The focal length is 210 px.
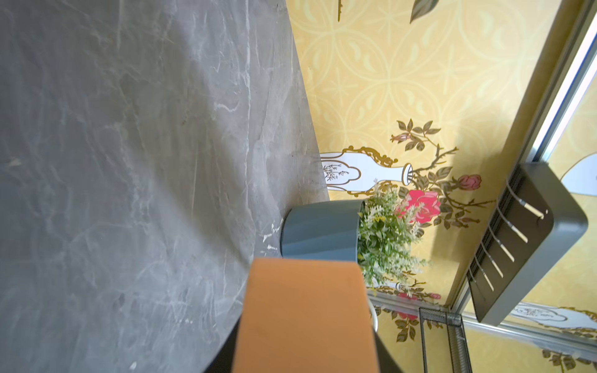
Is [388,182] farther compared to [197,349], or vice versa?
[388,182]

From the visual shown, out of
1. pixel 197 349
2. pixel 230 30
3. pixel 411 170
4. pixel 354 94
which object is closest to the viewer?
pixel 197 349

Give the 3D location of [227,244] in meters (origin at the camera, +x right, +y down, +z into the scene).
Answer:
(-0.079, 0.065, 0.228)

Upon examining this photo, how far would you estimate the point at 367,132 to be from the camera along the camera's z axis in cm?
46.6

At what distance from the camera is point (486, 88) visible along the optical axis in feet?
1.15

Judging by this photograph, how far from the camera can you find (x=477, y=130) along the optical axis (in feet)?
1.30

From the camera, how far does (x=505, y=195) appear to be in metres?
0.42

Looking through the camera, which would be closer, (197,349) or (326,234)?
(197,349)

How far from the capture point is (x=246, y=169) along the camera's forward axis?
25.6cm

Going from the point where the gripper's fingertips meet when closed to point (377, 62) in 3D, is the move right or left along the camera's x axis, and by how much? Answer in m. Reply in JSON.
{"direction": "right", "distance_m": 0.139}

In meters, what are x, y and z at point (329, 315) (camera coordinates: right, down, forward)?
(0.009, 0.038, 0.062)

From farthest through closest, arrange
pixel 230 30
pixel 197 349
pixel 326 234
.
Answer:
pixel 326 234, pixel 230 30, pixel 197 349

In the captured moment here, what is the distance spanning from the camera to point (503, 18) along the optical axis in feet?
0.96

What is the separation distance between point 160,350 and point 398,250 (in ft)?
0.86

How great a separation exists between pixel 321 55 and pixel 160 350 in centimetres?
44.2

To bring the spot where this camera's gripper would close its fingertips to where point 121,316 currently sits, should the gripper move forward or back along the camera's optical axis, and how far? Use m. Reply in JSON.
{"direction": "forward", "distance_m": 0.044}

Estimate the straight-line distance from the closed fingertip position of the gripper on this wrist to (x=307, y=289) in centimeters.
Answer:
3.1

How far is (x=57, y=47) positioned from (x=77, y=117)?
1.35 inches

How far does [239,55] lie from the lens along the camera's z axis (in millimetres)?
242

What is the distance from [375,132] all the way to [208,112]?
36.4 cm

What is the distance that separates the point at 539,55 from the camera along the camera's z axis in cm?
30.6

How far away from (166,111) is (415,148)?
46.1cm

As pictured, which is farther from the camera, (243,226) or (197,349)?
(243,226)

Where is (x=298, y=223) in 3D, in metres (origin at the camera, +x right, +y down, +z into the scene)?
(-0.003, 0.061, 0.323)

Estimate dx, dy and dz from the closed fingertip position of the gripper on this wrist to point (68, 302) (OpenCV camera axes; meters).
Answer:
(-0.130, 0.014, 0.021)

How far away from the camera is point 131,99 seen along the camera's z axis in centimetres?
14.3

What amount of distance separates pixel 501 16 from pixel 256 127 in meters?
0.37
